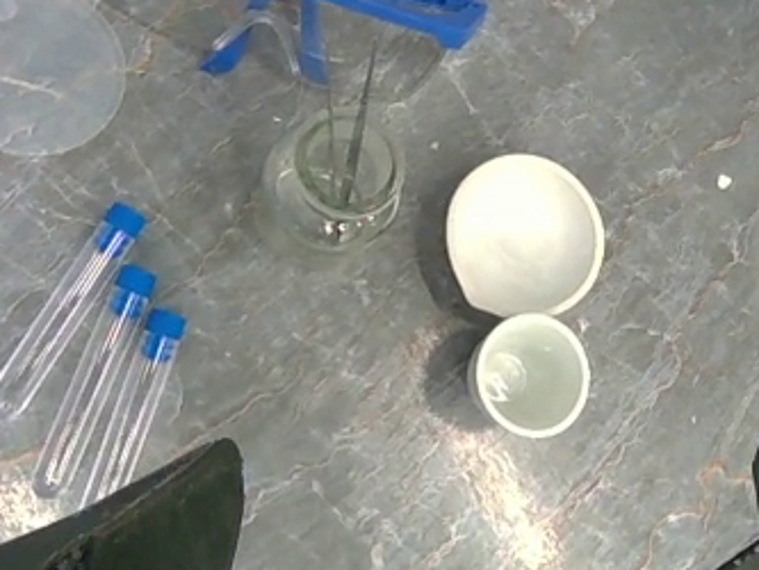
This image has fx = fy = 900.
Suppose a toy car drives from the small dish seen at <534, 375> straight to the photo's right side. Does it have to cross the middle of the photo? no
Were the photo reflected across its horizontal midline, where would the big dish seen at <525, 231> end up, right or left? right
If the photo were rotated 360 degrees, which side would the small dish seen at <534, 375> end up on, right or left? right
